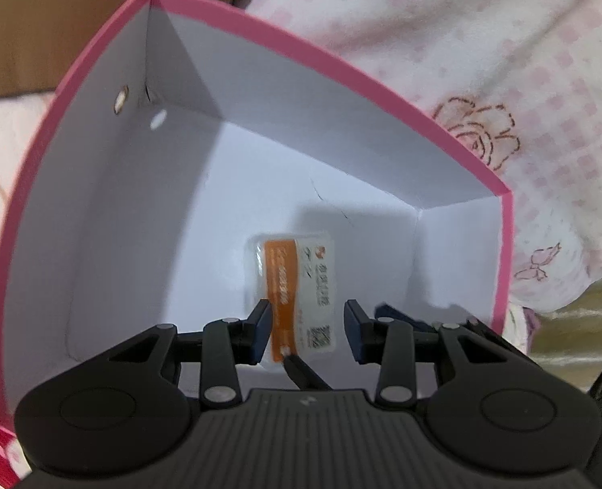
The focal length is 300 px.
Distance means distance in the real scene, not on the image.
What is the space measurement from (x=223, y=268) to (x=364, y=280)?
0.120 m

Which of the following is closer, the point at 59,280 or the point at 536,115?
the point at 59,280

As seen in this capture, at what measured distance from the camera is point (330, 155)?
0.747 feet

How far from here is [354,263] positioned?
25.1cm

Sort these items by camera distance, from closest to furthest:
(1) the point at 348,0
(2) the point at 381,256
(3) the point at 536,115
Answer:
(1) the point at 348,0 → (3) the point at 536,115 → (2) the point at 381,256

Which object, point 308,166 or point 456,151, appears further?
point 308,166

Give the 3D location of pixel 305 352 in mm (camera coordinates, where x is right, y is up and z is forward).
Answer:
(3, -71, 189)

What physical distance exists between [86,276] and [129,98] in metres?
0.118

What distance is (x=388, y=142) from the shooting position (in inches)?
7.38

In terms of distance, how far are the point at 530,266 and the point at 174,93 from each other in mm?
400

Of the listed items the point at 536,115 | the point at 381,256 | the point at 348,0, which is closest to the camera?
the point at 348,0

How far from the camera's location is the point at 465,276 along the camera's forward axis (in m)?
0.221

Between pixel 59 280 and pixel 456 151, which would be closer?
pixel 59 280

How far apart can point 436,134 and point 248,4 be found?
151 mm

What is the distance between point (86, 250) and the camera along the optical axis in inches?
6.27

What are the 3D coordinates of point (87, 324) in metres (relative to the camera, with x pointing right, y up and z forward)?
(-0.141, -0.053, 0.156)

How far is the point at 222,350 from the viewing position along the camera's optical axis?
8.3 centimetres

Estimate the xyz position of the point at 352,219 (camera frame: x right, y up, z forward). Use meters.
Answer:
(0.044, 0.022, 0.253)

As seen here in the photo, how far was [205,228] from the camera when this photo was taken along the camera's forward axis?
0.653ft

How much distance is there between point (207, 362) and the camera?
0.249ft

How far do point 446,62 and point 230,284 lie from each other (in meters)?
0.207

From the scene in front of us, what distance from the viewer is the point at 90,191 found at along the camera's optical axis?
0.480 ft

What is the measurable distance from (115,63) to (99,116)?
0.029 m
